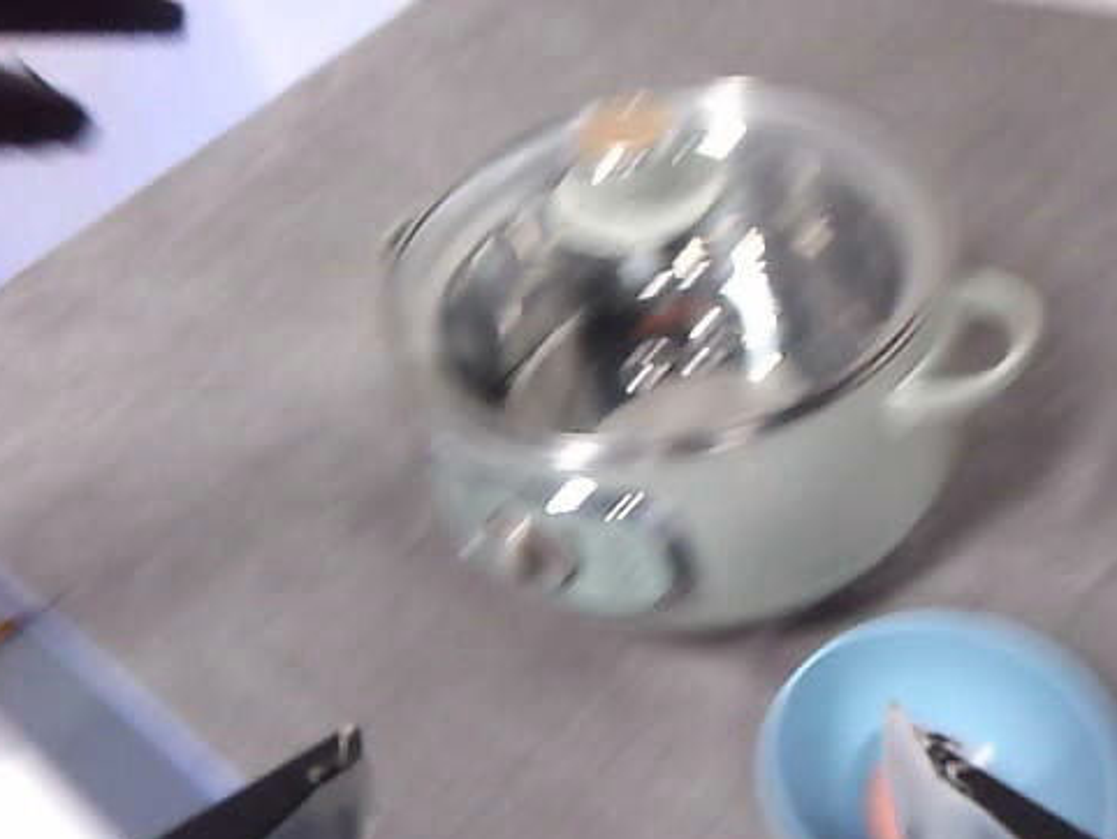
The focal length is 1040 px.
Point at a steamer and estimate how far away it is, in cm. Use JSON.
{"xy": [666, 508], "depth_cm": 38.4}
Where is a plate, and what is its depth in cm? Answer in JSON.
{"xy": [1032, 698], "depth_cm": 39.0}
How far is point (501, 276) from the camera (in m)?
0.489
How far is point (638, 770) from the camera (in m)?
0.444
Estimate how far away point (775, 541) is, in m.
0.405
